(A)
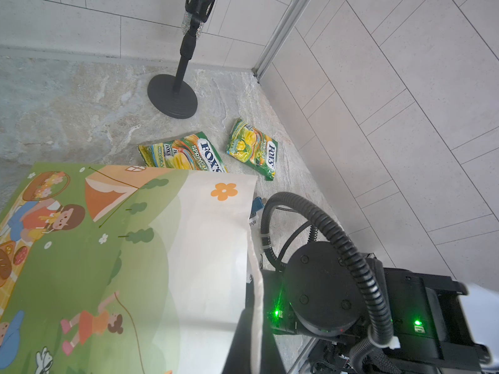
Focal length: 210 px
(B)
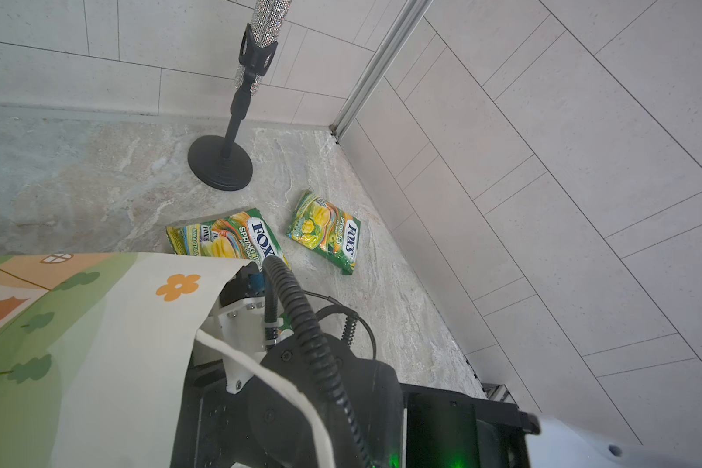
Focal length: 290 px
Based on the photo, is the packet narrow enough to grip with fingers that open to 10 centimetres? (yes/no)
no
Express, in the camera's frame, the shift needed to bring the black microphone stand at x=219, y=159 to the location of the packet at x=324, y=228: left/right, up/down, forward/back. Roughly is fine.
19 centimetres to the right, 11 centimetres down, 5 centimetres forward
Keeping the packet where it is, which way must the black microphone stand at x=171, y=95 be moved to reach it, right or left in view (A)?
right
